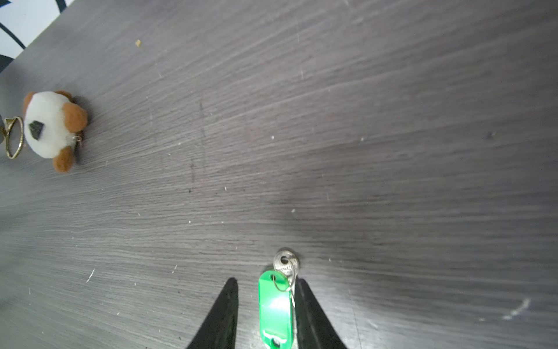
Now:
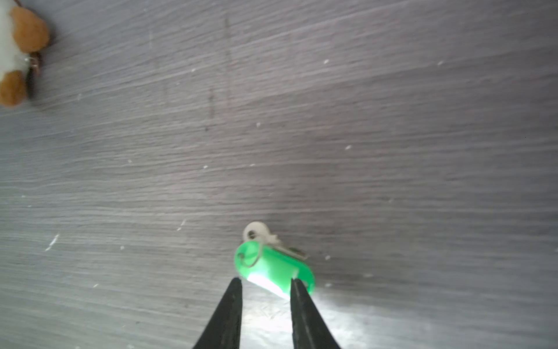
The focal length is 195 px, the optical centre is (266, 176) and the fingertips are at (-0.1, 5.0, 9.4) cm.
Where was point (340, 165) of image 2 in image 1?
[288, 226]
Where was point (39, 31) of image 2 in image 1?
[80, 118]
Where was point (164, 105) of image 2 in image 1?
[161, 171]
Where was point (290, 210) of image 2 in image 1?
[251, 262]
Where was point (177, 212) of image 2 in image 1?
[171, 258]
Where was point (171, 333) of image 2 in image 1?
out of view
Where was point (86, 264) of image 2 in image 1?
[112, 295]
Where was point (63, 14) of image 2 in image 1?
[97, 101]
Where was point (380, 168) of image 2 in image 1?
[319, 230]
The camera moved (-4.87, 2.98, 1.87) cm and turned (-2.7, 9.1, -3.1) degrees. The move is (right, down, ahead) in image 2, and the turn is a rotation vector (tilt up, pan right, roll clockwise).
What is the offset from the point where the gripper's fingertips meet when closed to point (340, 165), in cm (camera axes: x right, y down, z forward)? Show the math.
In image 1: (288, 226)
Lens distortion: small
Corrected for the turn = (288, 226) rotated by (2.7, -9.1, 3.1) degrees = (254, 216)
Parallax in x = 254 - 340 = -86 px
Pixels from centre = 254 - 266 = -12 px
Depth = (focal length * move right - pixels from centre * move ahead) / parallax = (195 * (-4.87) - (-12) * 1.87) / (-86) = (-949.65 - (-22.44)) / (-86) = -927.21 / (-86) = 10.8 cm
Right of the camera = (x - centre x) * depth / focal length = (340 - 266) * 10.8 / 195 = 4.1 cm
Down from the camera = (y - centre y) * depth / focal length = (165 - 176) * 10.8 / 195 = -0.6 cm
From the fingertips = (right, down, depth) - fingertips = (4.1, -0.6, 10.8) - (-0.1, 5.0, 9.4) = (4.2, -5.6, 1.4) cm
Between the fingers? no
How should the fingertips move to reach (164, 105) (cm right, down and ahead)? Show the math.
In image 1: (161, 171)
Lens distortion: small, but non-square pixels can throw off triangulation
Depth by eye ~ 14.1 cm
Right of the camera ~ -7.3 cm
Down from the camera ~ -4.8 cm
From the fingertips = (right, down, depth) - fingertips = (-7.3, -4.8, 14.1) - (-0.1, 5.0, 9.4) = (-7.2, -9.8, 4.7) cm
Between the fingers? no
